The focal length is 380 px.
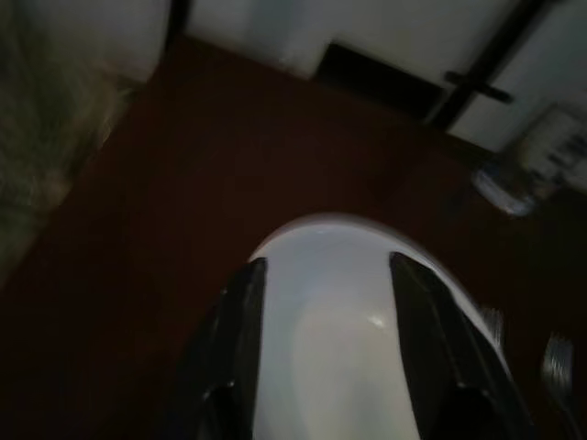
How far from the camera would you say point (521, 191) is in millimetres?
398

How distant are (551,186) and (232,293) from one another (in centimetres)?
41.0

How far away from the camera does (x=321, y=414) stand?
17.4cm

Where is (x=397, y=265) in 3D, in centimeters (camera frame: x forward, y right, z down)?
(10.5, 2.9, 1.2)

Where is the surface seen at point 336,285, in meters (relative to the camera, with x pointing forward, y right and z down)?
(0.218, 0.023, 0.037)

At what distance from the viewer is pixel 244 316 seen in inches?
3.06

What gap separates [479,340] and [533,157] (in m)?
0.399

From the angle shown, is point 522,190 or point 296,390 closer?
point 296,390

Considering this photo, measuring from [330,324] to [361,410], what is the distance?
4.6cm

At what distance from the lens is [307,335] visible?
19.8 cm

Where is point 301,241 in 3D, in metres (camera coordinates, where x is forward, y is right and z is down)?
(0.201, 0.003, 0.011)

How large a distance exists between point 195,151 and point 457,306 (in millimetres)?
243

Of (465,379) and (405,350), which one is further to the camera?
(405,350)

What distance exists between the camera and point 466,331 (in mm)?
74

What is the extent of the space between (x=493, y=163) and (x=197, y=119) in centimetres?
32.9

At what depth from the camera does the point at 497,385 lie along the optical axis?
0.214 ft

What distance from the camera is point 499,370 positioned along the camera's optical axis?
6.9 centimetres

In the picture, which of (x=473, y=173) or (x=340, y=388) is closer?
(x=340, y=388)

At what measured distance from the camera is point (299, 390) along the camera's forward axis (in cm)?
17.9

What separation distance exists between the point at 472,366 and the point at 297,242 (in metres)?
0.138

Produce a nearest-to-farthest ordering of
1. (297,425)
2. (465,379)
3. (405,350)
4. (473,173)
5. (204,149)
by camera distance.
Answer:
(465,379)
(405,350)
(297,425)
(204,149)
(473,173)

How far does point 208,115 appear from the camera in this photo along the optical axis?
315 mm

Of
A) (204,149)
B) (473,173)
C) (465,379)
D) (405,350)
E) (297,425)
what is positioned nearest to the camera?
(465,379)
